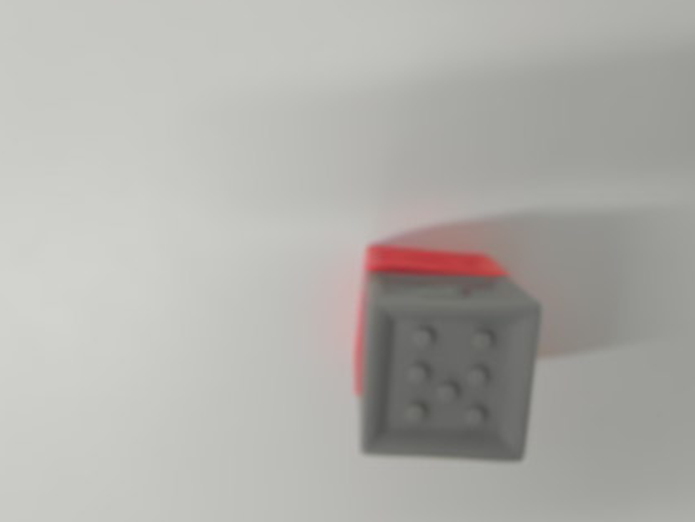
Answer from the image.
- narrower than 11 cm, the grey cube at 446,373?
[A] Yes
[B] No
- [A] Yes
- What's the distance from my viewpoint to the red cube at 426,263?
[A] 49.6 cm
[B] 34.0 cm
- [B] 34.0 cm
